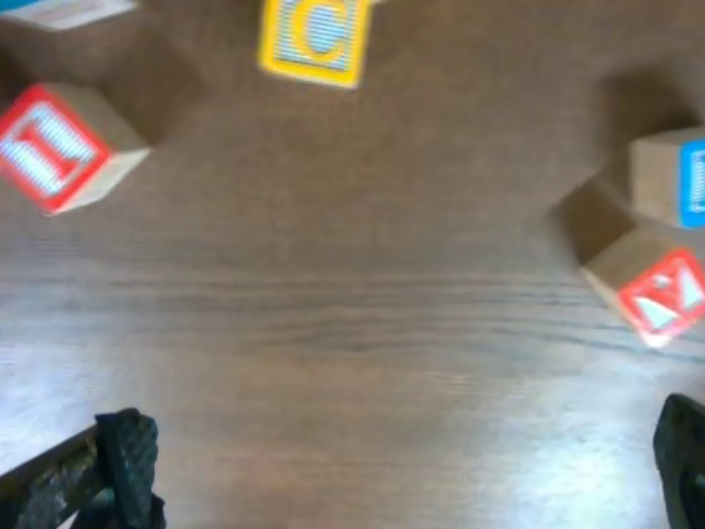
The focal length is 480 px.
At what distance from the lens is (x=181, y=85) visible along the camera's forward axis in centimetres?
18.0

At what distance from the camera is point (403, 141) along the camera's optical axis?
0.185 meters

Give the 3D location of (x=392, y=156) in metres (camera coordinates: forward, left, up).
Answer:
(0.187, -0.016, 0.042)

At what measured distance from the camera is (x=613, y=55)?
173 millimetres

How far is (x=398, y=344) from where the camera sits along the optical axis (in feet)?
0.689

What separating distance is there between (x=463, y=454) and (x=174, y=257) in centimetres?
16.0

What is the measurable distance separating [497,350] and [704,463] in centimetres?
14.2

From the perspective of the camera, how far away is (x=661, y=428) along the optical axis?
0.081 metres

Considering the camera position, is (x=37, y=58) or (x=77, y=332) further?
(x=77, y=332)

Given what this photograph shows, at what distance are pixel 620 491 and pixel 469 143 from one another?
0.195 meters

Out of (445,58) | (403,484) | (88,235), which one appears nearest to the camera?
(445,58)

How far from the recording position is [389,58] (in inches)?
6.93

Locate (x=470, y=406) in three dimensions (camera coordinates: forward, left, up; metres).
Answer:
(0.219, -0.055, -0.066)

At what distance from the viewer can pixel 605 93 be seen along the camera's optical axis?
0.177 meters

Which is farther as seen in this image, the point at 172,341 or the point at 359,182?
the point at 172,341

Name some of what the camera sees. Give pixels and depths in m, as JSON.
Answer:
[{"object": "adjacent red-lettered cube", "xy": [670, 294], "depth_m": 0.169}]

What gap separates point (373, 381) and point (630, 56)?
0.169 m

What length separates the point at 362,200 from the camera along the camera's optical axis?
0.192 meters
